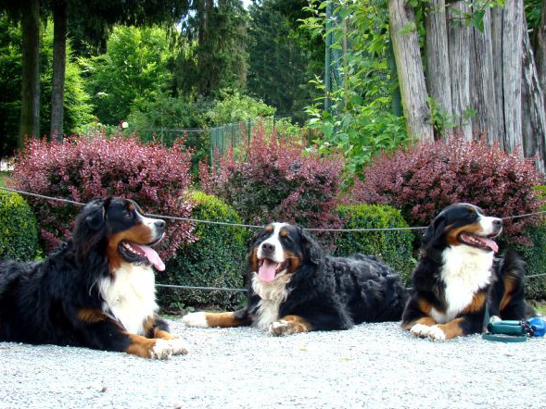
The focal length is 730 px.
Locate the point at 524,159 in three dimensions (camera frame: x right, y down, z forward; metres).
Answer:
(3.88, -0.69, 11.24)

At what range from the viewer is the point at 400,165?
32.8ft

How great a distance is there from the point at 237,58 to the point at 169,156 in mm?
28594

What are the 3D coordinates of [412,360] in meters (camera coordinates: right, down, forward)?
(1.14, 1.27, 5.94)

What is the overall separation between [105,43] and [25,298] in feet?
69.4

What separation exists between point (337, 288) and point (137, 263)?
237 centimetres

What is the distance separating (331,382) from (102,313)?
2.07 metres

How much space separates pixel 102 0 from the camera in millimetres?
22898

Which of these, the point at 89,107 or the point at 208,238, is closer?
the point at 208,238

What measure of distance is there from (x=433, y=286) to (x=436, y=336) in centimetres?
63

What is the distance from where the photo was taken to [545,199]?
10.4 meters

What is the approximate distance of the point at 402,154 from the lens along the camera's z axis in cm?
1014

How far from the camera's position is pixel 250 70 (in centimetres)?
6428

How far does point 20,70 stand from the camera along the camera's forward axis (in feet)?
105

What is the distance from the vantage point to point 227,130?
25492mm

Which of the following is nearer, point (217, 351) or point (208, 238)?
point (217, 351)

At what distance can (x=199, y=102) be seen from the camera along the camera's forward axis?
104ft

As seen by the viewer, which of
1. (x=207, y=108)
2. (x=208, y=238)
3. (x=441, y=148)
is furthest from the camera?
(x=207, y=108)

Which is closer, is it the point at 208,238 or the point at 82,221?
the point at 82,221

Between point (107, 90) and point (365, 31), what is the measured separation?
35752 mm

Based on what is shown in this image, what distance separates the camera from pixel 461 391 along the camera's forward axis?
16.2ft

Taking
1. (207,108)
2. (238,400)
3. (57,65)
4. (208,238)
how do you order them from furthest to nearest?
(207,108)
(57,65)
(208,238)
(238,400)

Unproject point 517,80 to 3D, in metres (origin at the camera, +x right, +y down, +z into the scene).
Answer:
(4.25, -2.16, 12.66)
